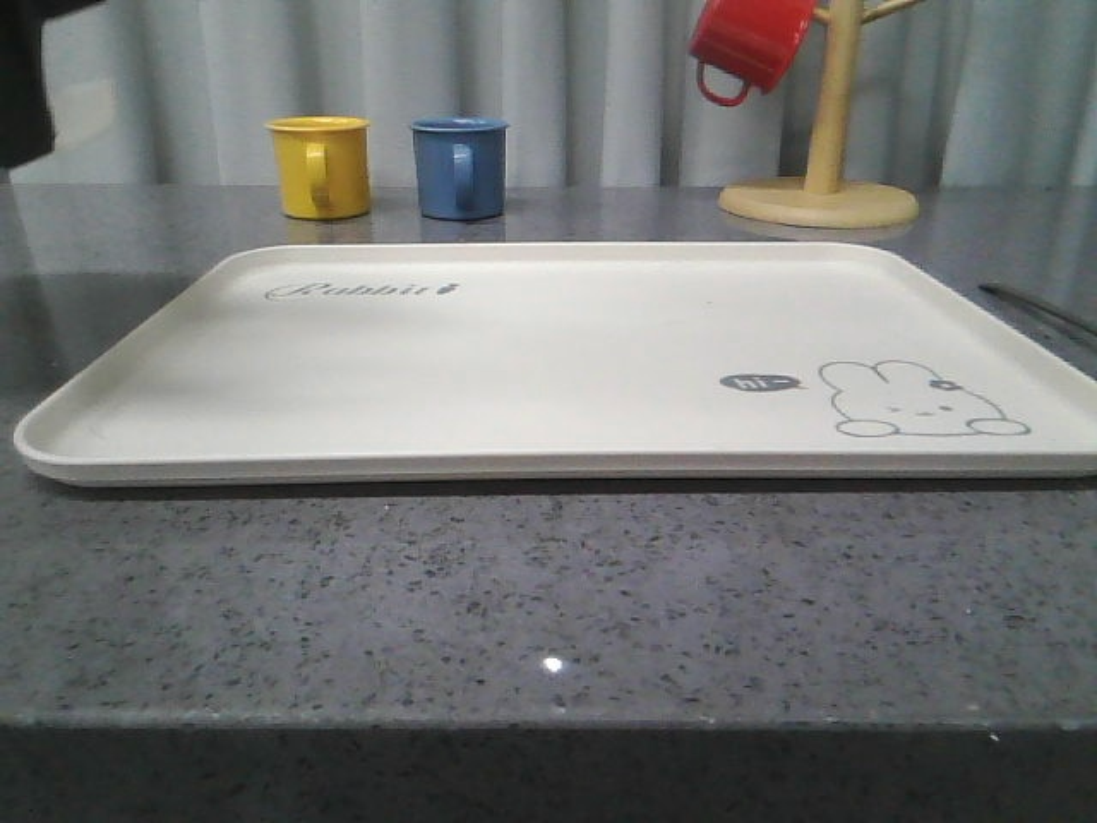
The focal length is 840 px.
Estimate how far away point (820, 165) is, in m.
0.656
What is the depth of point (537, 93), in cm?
73.8
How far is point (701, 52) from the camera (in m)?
0.618
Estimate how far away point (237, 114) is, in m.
0.748
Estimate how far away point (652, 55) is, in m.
0.730
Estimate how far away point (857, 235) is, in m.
0.615
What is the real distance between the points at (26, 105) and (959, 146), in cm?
72.7
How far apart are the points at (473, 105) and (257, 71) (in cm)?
19.8
